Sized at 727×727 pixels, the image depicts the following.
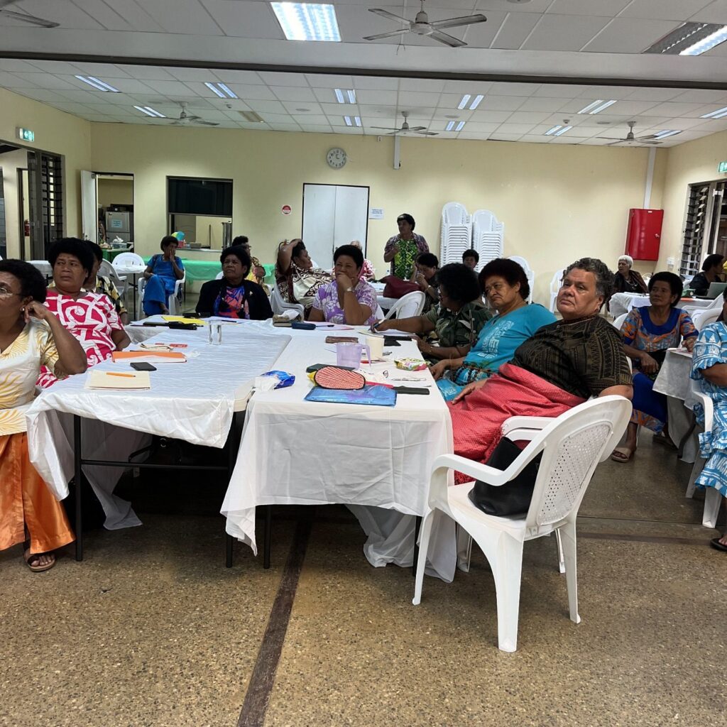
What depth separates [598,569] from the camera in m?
2.50

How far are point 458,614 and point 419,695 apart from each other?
0.43m

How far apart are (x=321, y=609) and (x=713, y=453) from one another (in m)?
1.90

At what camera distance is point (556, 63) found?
669 cm

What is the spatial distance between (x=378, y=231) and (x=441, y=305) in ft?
29.5

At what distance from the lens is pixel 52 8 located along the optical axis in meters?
5.78

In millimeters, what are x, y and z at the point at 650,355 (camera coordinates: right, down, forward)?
(1868, -53, 4129)

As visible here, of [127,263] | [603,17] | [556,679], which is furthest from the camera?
[127,263]

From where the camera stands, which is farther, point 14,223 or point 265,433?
point 14,223

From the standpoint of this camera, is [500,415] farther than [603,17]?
No

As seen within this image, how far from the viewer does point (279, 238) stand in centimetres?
1245

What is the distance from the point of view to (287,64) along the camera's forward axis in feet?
23.7

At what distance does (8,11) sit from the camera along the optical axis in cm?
526

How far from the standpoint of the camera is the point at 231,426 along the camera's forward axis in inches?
85.6

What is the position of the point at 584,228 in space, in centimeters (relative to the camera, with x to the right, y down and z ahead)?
(431, -262, 1238)

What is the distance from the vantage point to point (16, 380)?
2.36 metres

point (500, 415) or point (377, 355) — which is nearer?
point (500, 415)

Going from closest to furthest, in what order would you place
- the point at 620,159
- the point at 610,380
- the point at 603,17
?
1. the point at 610,380
2. the point at 603,17
3. the point at 620,159

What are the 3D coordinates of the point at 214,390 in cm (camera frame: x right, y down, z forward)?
(-52, 9, 219)

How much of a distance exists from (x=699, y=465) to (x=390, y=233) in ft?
31.6

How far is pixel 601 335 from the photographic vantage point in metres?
2.30

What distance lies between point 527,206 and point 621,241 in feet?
6.47

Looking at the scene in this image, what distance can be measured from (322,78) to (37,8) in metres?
3.21
